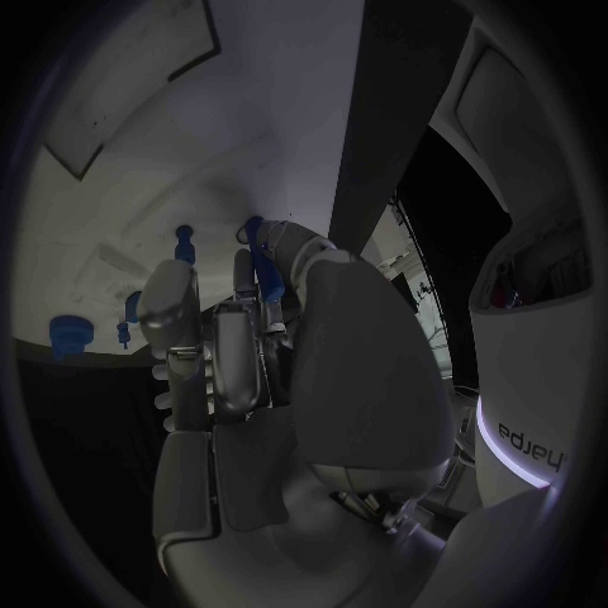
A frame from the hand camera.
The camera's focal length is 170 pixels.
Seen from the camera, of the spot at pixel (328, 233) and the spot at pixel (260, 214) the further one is the spot at pixel (328, 233).
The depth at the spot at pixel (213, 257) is 14 centimetres.
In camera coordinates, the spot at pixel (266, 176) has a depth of 9 centimetres.
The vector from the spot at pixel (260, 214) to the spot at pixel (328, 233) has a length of 11 centimetres.
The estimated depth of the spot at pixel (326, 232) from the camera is 20 centimetres.
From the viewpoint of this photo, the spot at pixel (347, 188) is 14 centimetres away.
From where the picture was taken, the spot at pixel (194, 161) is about 7 centimetres away.
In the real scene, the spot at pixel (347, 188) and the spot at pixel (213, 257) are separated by 13 centimetres, point to point.
